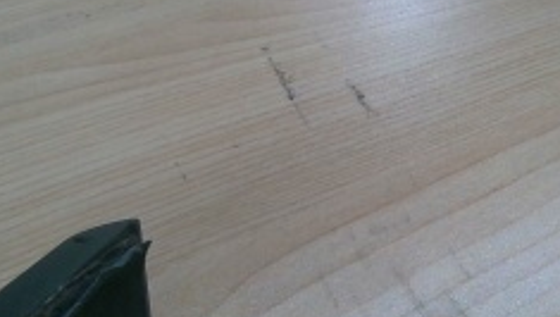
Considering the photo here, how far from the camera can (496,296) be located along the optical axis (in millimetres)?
128

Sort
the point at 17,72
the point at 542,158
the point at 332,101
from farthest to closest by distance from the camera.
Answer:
the point at 17,72, the point at 332,101, the point at 542,158

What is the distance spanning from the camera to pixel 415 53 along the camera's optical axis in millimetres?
188

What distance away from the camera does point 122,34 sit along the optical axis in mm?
207

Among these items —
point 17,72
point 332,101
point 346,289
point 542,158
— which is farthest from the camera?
point 17,72

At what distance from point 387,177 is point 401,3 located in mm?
86

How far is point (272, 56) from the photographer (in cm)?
19.3

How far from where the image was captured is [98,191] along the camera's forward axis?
0.161 metres

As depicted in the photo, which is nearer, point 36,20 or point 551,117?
point 551,117

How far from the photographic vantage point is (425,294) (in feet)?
0.428

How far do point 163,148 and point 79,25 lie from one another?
0.076 meters

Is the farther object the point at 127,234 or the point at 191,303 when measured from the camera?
the point at 191,303

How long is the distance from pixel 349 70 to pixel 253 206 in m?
0.064

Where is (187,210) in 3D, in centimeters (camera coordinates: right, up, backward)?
(-2.7, -1.6, -15.4)

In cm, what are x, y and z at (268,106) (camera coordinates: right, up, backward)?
(-0.4, 1.7, -17.7)

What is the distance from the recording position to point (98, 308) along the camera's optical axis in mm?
76

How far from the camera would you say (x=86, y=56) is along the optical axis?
20.0 cm

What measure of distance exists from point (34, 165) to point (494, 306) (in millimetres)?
143

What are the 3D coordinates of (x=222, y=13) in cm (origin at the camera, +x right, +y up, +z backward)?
(-2.2, 5.6, -21.0)

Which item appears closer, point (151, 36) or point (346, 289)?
point (346, 289)

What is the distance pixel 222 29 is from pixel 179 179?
70 mm

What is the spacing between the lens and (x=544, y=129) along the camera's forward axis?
0.530 ft

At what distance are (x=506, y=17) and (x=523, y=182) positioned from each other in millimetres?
78
